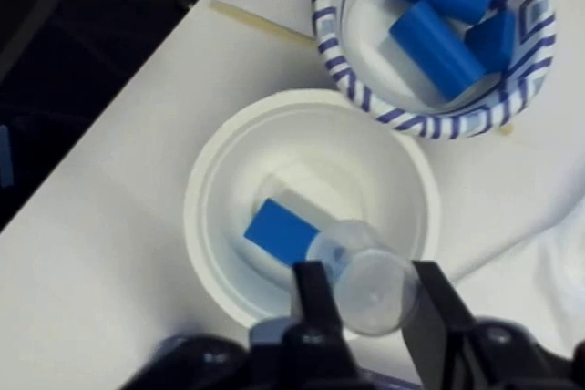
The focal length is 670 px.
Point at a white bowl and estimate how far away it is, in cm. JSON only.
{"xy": [225, 195], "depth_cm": 45.9}
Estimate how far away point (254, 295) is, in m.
0.439
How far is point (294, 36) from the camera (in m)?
0.463
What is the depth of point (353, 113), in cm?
40.7
